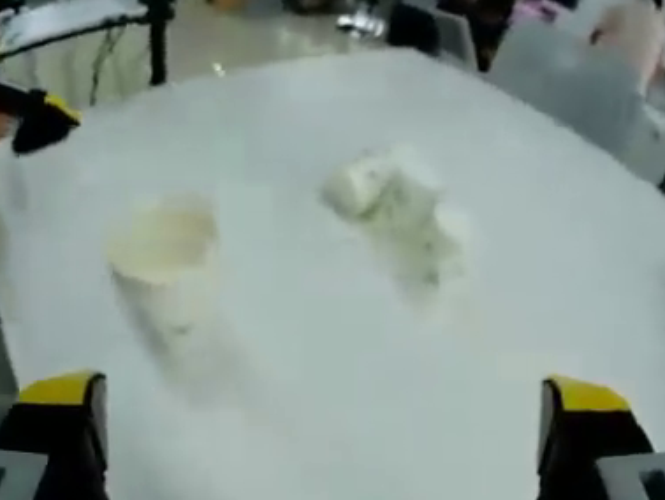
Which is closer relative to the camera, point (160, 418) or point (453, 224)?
point (160, 418)

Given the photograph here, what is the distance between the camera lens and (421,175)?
13.66 inches

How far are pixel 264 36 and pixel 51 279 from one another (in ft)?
13.753

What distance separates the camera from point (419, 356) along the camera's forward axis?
0.984 ft

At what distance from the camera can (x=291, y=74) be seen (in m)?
0.710

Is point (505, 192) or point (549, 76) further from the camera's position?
point (549, 76)

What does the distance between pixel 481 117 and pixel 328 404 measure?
711mm

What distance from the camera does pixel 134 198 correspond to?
0.371m

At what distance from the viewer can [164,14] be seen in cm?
59.4

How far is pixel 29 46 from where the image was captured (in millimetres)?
361

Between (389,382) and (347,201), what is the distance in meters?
0.196

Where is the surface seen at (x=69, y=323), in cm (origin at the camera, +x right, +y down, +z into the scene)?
(-21.8, 6.6, 25.2)

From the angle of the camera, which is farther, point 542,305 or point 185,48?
point 185,48

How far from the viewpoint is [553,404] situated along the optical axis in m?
0.087

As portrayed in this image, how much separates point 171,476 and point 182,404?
0.181 feet

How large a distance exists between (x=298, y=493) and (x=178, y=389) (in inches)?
4.38

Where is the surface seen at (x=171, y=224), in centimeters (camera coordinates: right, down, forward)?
(-10.5, -1.5, 22.8)

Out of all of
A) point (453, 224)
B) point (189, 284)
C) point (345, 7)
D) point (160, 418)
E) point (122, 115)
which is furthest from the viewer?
point (345, 7)

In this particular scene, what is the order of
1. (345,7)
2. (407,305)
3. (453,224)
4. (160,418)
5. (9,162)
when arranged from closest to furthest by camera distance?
(160,418) → (453,224) → (407,305) → (9,162) → (345,7)

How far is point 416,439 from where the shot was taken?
0.246 m

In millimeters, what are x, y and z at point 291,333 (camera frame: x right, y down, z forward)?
(-33, 68, 296)

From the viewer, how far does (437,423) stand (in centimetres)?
25.7

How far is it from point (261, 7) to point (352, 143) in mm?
4997
